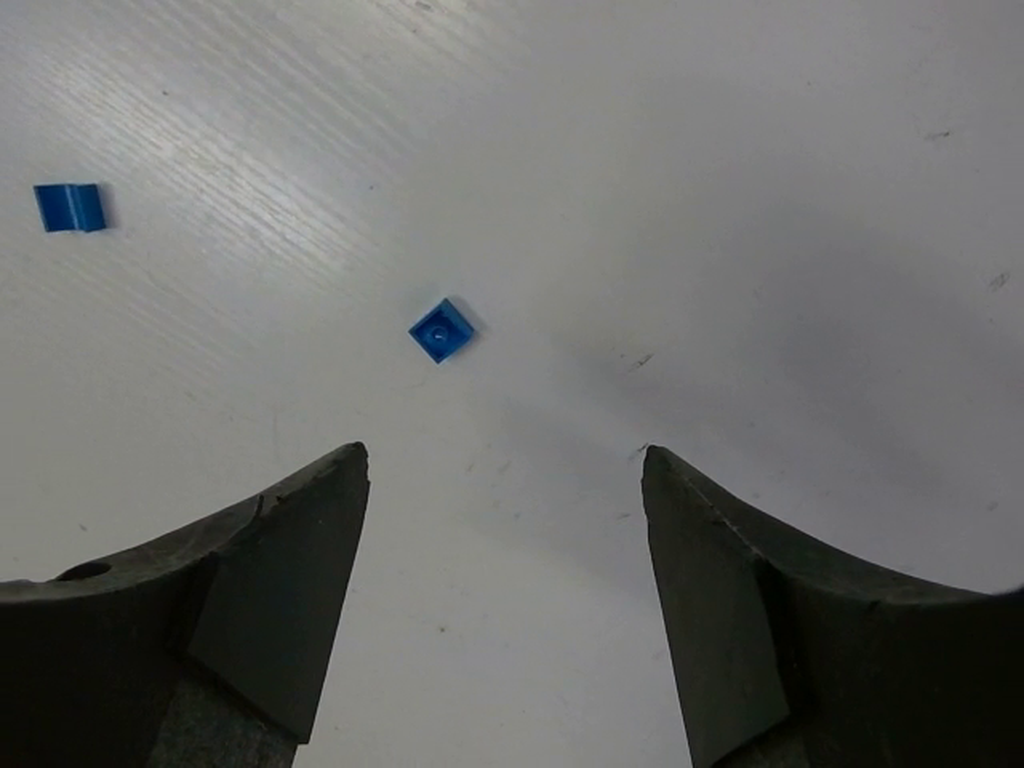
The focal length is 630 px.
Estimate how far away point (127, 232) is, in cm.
22.1
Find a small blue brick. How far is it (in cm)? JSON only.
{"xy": [442, 332], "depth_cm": 22.2}
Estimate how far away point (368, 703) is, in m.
0.30
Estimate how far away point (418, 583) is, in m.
0.27
